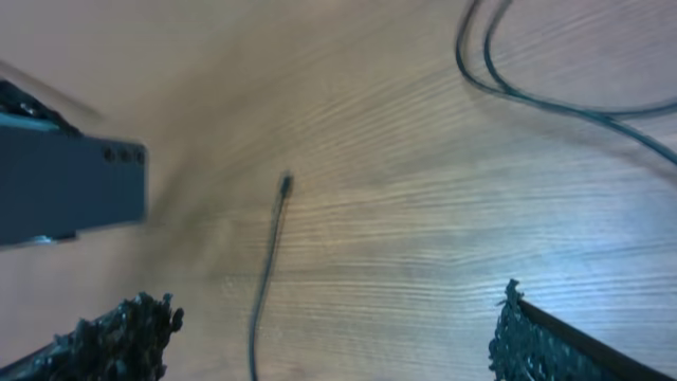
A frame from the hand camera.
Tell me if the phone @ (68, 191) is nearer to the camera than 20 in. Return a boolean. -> True
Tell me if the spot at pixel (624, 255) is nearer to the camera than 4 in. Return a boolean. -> False
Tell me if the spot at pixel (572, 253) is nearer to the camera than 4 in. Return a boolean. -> False
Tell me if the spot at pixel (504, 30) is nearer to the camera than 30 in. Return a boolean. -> True
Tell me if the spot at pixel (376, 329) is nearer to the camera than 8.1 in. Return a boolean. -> False
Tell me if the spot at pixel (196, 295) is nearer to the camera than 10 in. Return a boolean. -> False
